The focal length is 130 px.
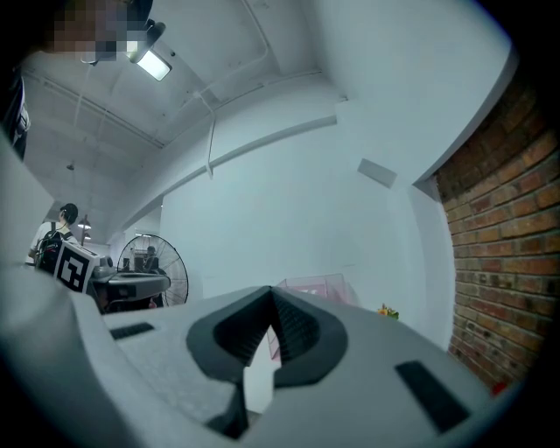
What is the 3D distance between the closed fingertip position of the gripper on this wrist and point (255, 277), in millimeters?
820

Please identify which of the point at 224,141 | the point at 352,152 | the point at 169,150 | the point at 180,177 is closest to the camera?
the point at 352,152

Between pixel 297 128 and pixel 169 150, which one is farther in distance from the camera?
pixel 169 150

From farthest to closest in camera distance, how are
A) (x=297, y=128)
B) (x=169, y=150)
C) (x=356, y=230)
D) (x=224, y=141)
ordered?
(x=169, y=150) > (x=224, y=141) > (x=297, y=128) > (x=356, y=230)

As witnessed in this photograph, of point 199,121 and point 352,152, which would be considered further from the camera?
point 199,121

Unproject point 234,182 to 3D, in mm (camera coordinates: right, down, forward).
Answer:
(-369, -354, 1072)

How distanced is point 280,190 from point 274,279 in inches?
23.65

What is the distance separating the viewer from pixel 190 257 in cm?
111.3

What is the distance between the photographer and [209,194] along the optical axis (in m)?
1.16

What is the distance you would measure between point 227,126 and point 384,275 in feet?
6.17

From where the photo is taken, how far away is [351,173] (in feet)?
2.48

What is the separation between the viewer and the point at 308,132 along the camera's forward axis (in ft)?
3.02

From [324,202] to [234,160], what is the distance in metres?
0.89

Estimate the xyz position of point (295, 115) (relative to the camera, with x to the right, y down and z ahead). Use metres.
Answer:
(0.152, -0.913, 0.919)

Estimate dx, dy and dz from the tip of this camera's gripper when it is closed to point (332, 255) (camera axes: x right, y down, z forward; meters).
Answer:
(0.326, 0.132, 0.604)

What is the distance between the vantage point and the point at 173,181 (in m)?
1.40

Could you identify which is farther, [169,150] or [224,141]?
[169,150]

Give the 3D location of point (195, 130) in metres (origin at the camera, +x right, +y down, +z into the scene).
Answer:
(-1.171, -1.335, 1.483)

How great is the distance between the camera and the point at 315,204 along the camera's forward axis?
80.4 cm

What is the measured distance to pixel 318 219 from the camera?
779 millimetres

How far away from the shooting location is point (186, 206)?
1.27 meters

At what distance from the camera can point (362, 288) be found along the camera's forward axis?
2.019 ft

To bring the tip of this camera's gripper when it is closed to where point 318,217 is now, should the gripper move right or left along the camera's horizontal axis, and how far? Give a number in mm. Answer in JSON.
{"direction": "right", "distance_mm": 256}

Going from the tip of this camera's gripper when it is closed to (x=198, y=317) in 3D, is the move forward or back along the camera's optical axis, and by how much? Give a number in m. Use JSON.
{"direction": "back", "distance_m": 0.051}

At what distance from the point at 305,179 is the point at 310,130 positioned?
0.46 m

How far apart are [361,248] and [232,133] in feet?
4.87

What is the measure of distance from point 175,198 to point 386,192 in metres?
2.07
